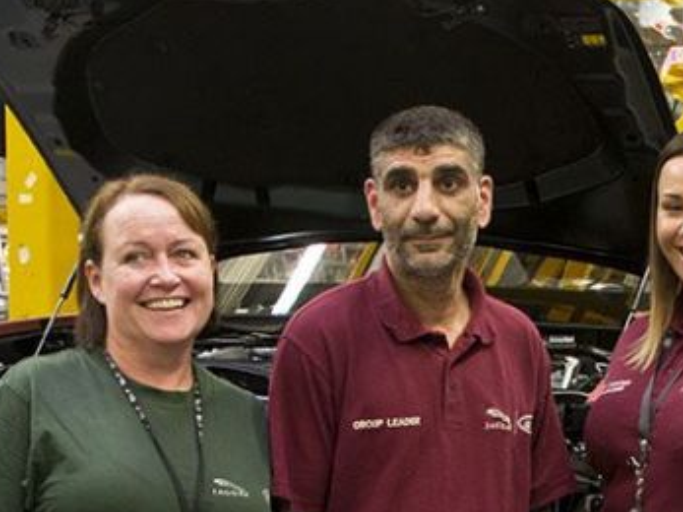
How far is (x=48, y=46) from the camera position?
3151 mm

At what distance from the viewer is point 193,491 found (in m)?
1.85

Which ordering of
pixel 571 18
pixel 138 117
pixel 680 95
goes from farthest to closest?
pixel 680 95 > pixel 138 117 > pixel 571 18

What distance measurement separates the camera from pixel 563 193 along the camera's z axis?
3.48 m

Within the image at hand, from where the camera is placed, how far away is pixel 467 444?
1857 millimetres

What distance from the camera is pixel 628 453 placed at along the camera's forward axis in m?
1.82

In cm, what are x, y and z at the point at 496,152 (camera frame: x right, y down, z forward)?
(41, -27, 343)

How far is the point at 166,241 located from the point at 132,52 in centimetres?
148

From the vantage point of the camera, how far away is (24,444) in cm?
184

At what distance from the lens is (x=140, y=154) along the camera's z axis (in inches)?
144

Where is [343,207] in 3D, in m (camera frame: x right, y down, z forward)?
(0.01, -0.14, 3.81)

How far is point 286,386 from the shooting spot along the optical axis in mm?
1894

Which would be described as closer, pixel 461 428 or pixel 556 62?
pixel 461 428

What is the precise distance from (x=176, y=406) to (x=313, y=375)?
0.19m

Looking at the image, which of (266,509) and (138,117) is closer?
(266,509)

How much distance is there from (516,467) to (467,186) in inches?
16.7

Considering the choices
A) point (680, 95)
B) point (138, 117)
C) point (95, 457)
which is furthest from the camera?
point (680, 95)

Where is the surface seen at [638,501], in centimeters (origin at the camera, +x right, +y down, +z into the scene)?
(41, 35, 179)

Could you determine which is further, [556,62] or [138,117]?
[138,117]

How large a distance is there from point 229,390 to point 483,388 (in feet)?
1.23

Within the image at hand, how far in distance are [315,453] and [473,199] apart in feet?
1.38

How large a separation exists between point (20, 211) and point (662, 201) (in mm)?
2947

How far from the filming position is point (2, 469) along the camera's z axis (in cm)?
183
